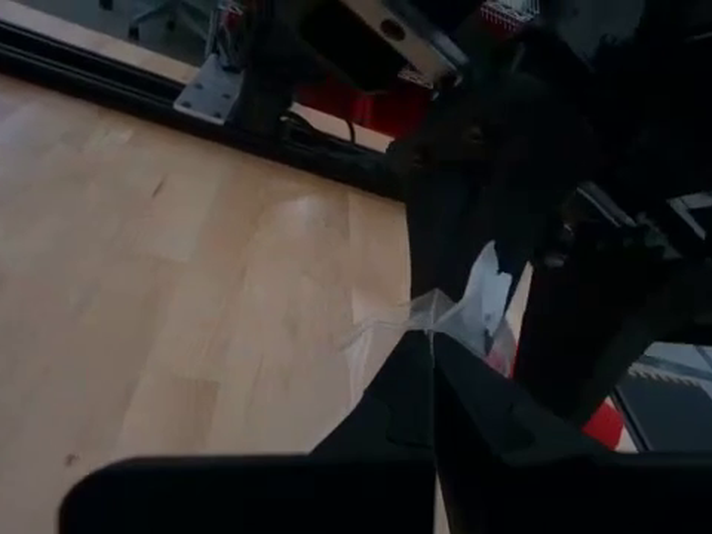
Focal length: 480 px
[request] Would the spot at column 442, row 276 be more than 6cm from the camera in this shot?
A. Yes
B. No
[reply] A
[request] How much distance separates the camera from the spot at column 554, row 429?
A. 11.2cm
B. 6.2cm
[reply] B
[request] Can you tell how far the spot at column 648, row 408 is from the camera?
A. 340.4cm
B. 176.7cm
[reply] B
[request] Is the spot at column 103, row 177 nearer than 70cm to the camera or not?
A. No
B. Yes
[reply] B
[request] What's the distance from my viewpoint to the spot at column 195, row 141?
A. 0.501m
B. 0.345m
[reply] A
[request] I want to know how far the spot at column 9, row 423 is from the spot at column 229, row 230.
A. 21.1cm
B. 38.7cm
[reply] A
